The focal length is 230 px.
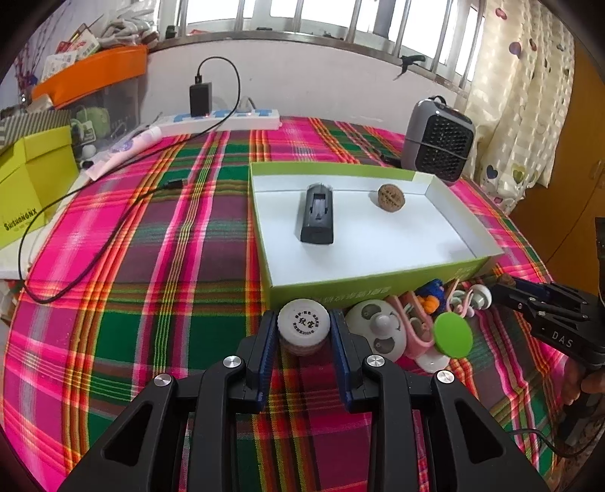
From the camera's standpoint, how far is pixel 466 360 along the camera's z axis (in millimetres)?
135

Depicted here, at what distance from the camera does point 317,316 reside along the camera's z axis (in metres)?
0.115

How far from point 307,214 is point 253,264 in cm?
6.0

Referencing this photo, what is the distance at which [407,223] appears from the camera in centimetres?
23.7

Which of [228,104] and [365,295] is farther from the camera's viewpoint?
[228,104]

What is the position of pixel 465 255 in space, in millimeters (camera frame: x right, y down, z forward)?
(184, -2, 216)

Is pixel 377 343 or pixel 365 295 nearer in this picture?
pixel 377 343

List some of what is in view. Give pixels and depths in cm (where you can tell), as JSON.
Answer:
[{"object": "white round toy", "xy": [378, 329], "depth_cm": 12.6}, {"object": "black cable", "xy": [101, 253]}, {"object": "white printed cap", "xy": [304, 325], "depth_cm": 11.1}, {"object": "yellow-green box", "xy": [26, 189]}, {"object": "charger", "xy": [201, 100], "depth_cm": 32.6}]

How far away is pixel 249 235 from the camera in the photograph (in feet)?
0.630

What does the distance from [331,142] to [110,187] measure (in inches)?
14.15

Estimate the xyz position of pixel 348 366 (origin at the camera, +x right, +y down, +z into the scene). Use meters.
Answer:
(0.017, 0.040, 0.077)

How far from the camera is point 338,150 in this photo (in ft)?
1.149

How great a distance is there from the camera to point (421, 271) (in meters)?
0.145

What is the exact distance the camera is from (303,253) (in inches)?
7.26

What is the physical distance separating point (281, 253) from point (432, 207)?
8.69 inches

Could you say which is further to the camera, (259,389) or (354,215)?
(354,215)

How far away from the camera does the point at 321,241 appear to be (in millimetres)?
190

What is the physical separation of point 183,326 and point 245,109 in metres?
0.410
